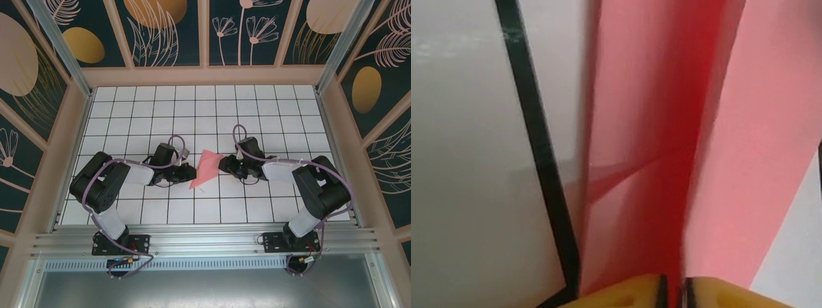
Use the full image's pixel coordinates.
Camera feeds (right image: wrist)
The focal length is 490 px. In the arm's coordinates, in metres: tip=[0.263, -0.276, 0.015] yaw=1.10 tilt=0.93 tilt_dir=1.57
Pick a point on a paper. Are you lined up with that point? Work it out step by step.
Paper: pixel (696, 70)
Spot straight below the gripper: (676, 298)
Gap right in the image ≈ 0.014 m
Gap up in the image ≈ 0.044 m
Image right, in the arm's axes = (cos(yaw), sin(yaw)) = (cos(1.10), sin(1.10)) = (0.454, 0.891)
Image up, in the arm's axes = (-sin(yaw), cos(yaw)) = (-0.891, 0.454)
Move = gap right · image right + gap up · image up = 0.014 · (0.454, 0.891) + 0.044 · (-0.891, 0.454) = (-0.033, 0.032) m
Goal = tip + move = (0.263, -0.276) + (-0.033, 0.032) = (0.230, -0.244) m
Distance to move = √((-0.033)² + 0.032²) = 0.046 m
Lined up (within 0.02 m)? 0.046 ≥ 0.02, so no
